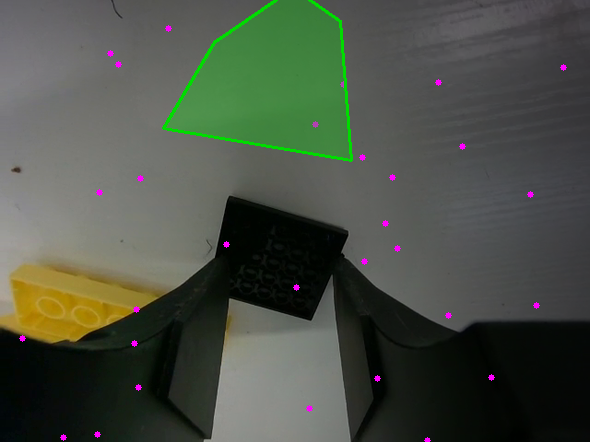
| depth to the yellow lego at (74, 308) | 159 mm. |
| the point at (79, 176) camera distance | 139 mm. |
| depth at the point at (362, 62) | 111 mm. |
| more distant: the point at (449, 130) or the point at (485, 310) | The point at (485, 310). |
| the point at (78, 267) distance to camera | 162 mm. |
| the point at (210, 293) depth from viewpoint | 107 mm. |
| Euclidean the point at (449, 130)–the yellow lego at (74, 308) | 170 mm. |
